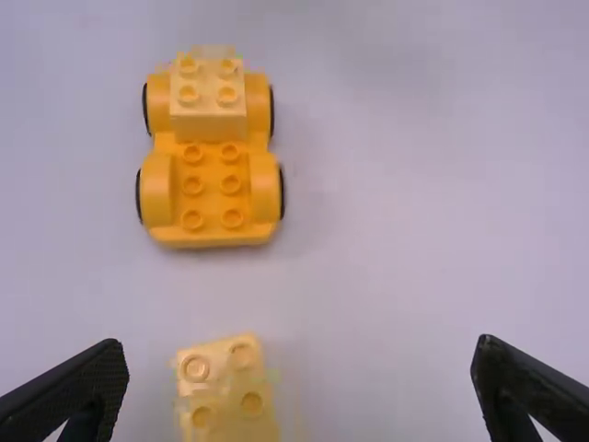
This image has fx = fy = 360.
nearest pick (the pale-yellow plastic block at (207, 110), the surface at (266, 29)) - The pale-yellow plastic block at (207, 110).
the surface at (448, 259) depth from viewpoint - 18.0 cm.
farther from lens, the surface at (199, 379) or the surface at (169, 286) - The surface at (169, 286).
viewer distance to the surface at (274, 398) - 14.3 cm.
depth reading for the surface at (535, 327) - 17.1 cm.
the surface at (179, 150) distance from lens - 15.9 cm.
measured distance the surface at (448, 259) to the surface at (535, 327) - 5.1 cm.
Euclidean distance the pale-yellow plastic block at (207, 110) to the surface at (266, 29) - 11.5 cm.
